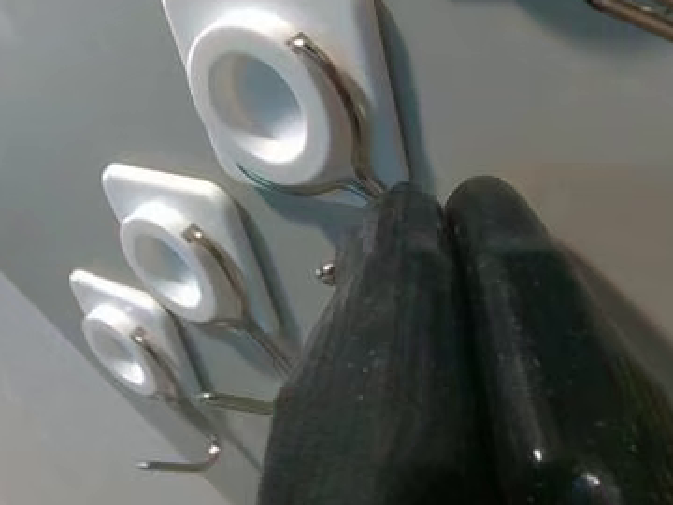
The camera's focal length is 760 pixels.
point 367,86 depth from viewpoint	11 cm
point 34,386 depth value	34 cm
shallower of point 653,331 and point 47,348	point 653,331
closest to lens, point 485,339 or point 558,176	point 485,339
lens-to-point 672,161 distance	9 cm
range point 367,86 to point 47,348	22 cm
